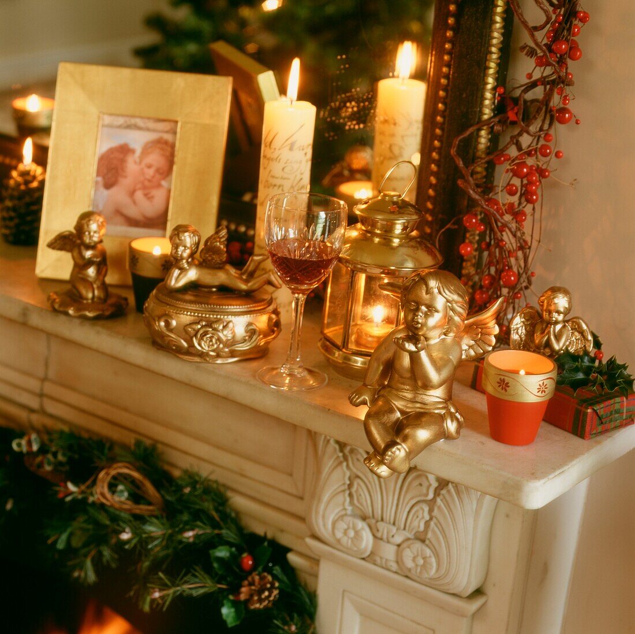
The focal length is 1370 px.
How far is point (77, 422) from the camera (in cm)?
157.4
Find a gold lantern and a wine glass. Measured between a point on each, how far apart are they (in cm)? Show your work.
Gold lantern: pixel (364, 275), depth ≈ 131.3 cm
Wine glass: pixel (302, 268), depth ≈ 126.2 cm
Difference in the image plane ≈ 6.0 cm
Depth difference = 131.3 - 126.2 = 5.1 cm
Distance = √(difference in the image plane² + depth difference²) = √(6.0² + 5.1²) = 7.9 cm
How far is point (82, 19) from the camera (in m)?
1.918
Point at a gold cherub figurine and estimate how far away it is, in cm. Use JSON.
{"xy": [421, 370], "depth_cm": 119.3}
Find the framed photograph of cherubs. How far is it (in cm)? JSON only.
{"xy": [133, 156], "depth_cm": 149.6}
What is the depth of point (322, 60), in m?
1.482
